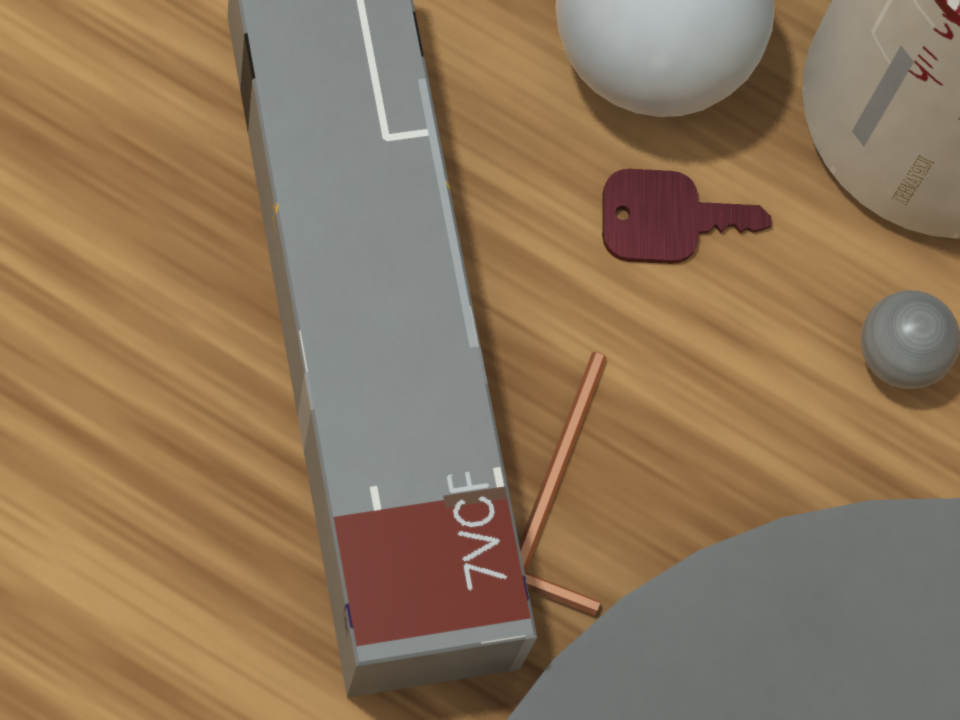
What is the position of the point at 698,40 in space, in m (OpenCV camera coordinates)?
(0.055, -0.080, 0.778)

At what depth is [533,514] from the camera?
2.570 ft

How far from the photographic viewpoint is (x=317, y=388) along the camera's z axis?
75.1cm

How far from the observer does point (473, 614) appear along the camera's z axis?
0.738 m

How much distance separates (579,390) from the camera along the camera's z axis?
2.609 ft

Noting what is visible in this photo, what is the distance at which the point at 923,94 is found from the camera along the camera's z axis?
0.747 m

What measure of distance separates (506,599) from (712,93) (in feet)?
0.479

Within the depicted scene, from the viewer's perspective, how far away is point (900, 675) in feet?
2.542

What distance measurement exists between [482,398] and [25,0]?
0.171 m

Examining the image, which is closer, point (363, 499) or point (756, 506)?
point (363, 499)

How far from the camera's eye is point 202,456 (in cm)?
78.2

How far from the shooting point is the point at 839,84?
2.582ft

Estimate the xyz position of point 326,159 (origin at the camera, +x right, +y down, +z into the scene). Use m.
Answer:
(-0.038, -0.050, 0.770)

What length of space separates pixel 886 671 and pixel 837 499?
0.048 metres

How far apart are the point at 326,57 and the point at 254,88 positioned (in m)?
0.020

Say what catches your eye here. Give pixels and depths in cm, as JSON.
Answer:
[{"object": "ball", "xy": [910, 339], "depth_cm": 78.5}, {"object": "key", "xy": [665, 216], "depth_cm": 81.2}]
